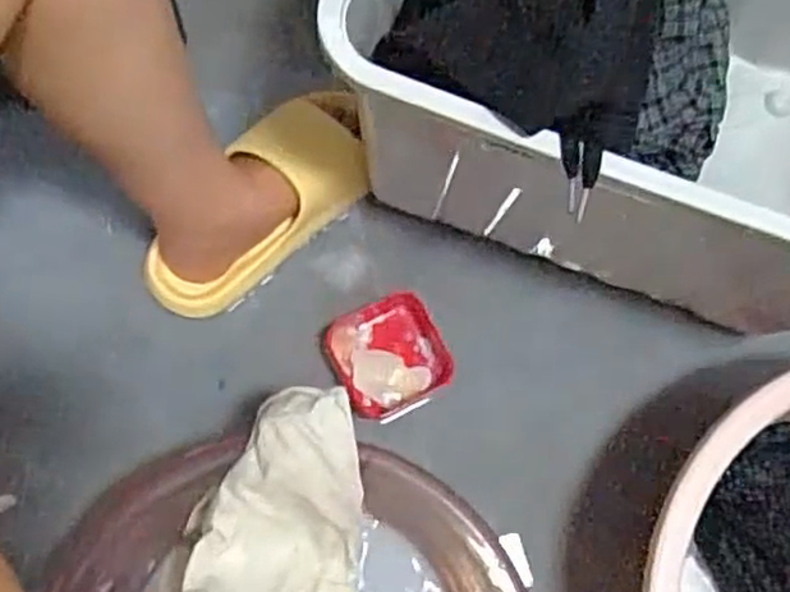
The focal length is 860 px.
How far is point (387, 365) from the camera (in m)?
0.726
